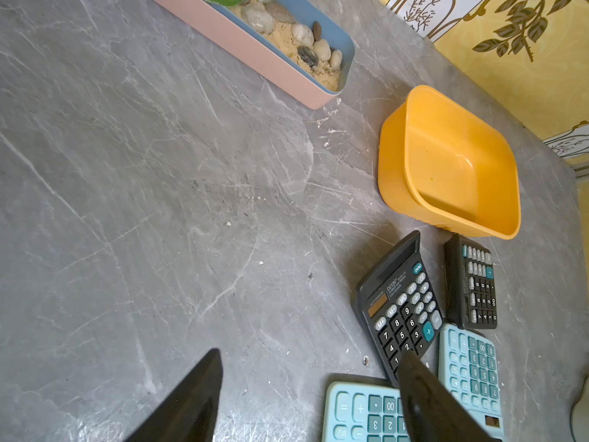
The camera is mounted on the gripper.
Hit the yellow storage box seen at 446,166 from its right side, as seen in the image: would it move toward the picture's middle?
yes
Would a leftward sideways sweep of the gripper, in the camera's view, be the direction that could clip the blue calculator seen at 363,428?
no
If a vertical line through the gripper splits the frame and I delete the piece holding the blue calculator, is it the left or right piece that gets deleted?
right
